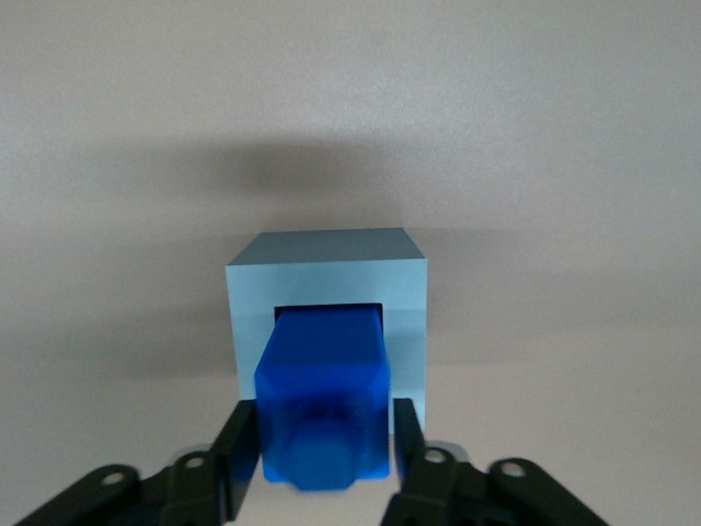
Query: For pixel (164, 438) and pixel (312, 415), which is farther from the camera?
Result: pixel (164, 438)
Query: Is pixel (116, 421) more in the foreground than pixel (478, 510)?
Result: no
Query: Compared to pixel (49, 54), how much farther from the lens is pixel (202, 407)? Roughly is fine.
Result: 6 centimeters
Query: Estimate how far from the lens pixel (632, 505) is. Roughly is fine.
Result: 32 centimeters
